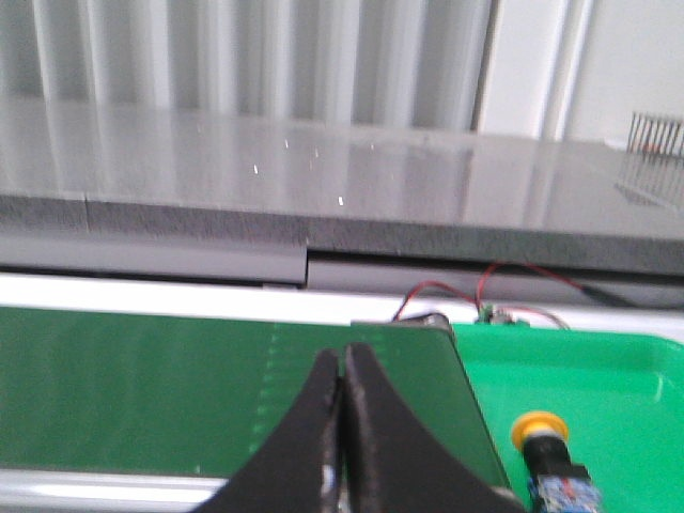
Trading the positions of the green conveyor belt located at (161, 386) and the button located at (547, 454), which of them, the green conveyor belt located at (161, 386) or the button located at (547, 454), moves to the left?
Answer: the button
If someone looked at this image through the back of the sheet, on which side of the button located at (547, 454) would they see the green conveyor belt located at (161, 386), right or left?
Answer: right
To tow the bright green tray located at (620, 386) further from the centre of the photo, which side of it should the rope be tied to, right or left?
Answer: right
